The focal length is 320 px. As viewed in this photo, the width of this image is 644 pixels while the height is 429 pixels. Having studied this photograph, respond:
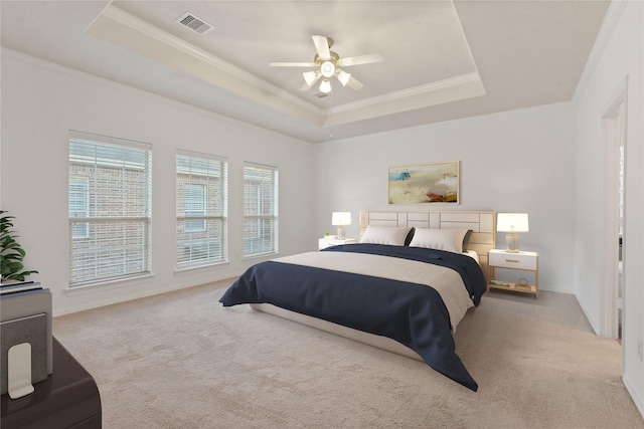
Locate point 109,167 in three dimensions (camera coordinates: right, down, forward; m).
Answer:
(-2.58, -0.57, 3.84)

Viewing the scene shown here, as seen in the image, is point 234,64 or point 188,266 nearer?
point 234,64

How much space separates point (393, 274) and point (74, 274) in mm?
3530

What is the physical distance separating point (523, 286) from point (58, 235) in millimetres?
5649

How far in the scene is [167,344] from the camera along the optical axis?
9.05 feet

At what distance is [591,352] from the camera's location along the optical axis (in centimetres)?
259

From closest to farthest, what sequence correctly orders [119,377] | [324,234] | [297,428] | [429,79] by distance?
[297,428], [119,377], [429,79], [324,234]

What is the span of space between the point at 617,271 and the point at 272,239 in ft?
15.9

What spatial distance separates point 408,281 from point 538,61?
2608 mm

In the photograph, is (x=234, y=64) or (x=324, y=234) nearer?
(x=234, y=64)

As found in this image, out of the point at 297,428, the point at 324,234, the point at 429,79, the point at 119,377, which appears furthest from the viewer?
the point at 324,234

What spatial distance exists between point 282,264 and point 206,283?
6.37 ft

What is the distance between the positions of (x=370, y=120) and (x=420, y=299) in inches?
135

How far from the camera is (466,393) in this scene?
2035 mm

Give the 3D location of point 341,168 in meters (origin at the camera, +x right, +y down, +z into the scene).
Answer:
(0.40, -0.94, 6.45)

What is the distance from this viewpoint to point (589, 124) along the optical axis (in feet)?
11.4

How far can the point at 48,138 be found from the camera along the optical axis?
333cm

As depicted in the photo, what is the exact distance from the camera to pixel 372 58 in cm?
302

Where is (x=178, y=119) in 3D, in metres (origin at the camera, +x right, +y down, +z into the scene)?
(-2.02, -1.35, 4.46)

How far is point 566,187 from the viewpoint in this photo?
14.2 feet

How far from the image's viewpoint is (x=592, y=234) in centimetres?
327

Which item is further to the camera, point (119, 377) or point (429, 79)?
point (429, 79)

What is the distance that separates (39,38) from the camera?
2.88 meters
